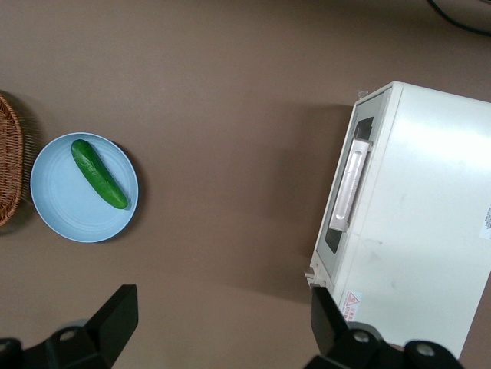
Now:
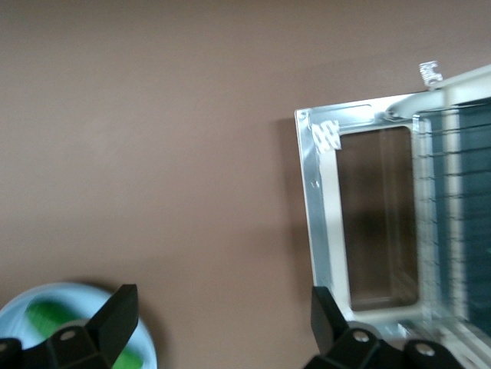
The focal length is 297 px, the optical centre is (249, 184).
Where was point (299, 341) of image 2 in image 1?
[226, 234]
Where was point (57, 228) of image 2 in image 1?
[106, 104]
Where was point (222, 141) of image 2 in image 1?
[226, 90]
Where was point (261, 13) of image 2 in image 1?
[277, 23]
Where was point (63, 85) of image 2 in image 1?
[146, 20]
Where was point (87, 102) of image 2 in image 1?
[156, 35]
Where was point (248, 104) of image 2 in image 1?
[250, 74]
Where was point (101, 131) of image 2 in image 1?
[157, 56]
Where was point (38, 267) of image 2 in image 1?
[85, 124]
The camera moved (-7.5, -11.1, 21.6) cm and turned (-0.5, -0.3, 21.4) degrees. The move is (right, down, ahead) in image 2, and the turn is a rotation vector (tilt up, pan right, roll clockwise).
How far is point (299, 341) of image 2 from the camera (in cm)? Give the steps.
In image 1: (226, 234)
Lens distortion: small
Corrected for the turn = (226, 234) rotated by (0.5, 0.3, -21.4) degrees = (247, 236)
Disparity in y = 236 - 341 = -105 px
Pixels from centre = 236 - 184 = 52 px
Depth = (focal length · move down - pixels from centre · move ahead) / disparity = (297 · (-11.1) - 52 · 21.6) / (-105) = (-3296.7 - 1123.2) / (-105) = -4419.9 / (-105) = 42.1 cm
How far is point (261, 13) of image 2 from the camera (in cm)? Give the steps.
In image 1: (277, 23)
Lens distortion: small
Corrected for the turn = (277, 23) rotated by (0.5, 0.3, -21.4) degrees = (217, 20)
Disparity in x = 217 - 261 = -44 px
Pixels from centre = 217 - 249 = -32 px
Depth = (focal length · move right - pixels from centre · move ahead) / disparity = (297 · (-7.5) - (-32) · 21.6) / (-44) = (-2227.5 - (-691.2)) / (-44) = -1536.3 / (-44) = 34.9 cm
